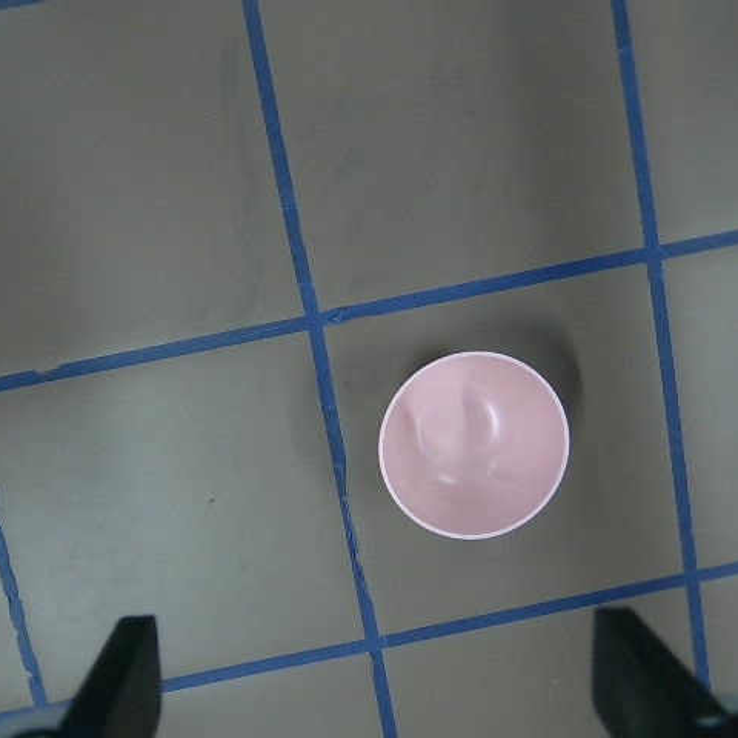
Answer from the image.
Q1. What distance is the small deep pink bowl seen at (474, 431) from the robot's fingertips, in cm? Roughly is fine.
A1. 34 cm

